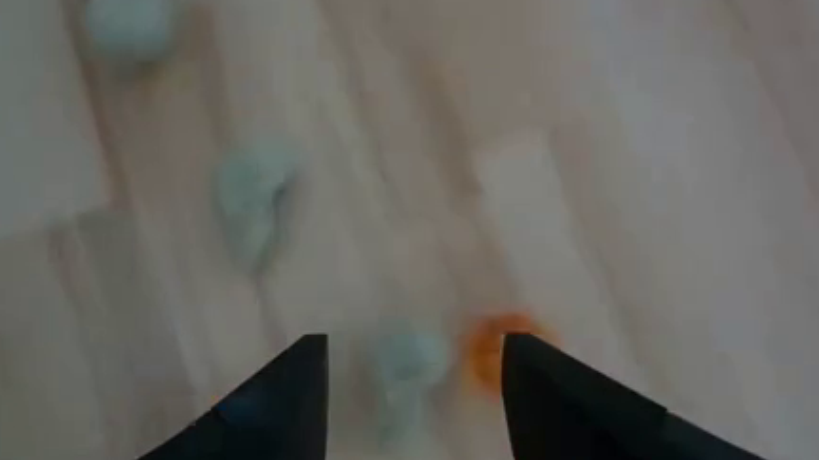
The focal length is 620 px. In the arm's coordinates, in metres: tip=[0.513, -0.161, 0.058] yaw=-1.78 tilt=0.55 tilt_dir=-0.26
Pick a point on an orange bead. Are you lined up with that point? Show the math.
Orange bead: pixel (485, 343)
Going straight down, the gripper lands at: (388, 364)
Error right in the picture ≈ 0.026 m
Error up in the picture ≈ 0.006 m
Picture right, in the arm's axes = (cos(yaw), sin(yaw)) = (cos(-1.78), sin(-1.78)) = (-0.208, -0.978)
Picture up, in the arm's axes = (-sin(yaw), cos(yaw)) = (0.978, -0.208)
Move = error right · picture right + error up · picture up = 0.026 · (-0.208, -0.978) + 0.006 · (0.978, -0.208) = (0.000, -0.027) m
Target = tip + move = (0.513, -0.161) + (0.000, -0.027) = (0.513, -0.188) m
Length of the move = √(0.000² + (-0.027)²) = 0.027 m
Lined up (within 0.02 m)? 0.027 ≥ 0.02, so no
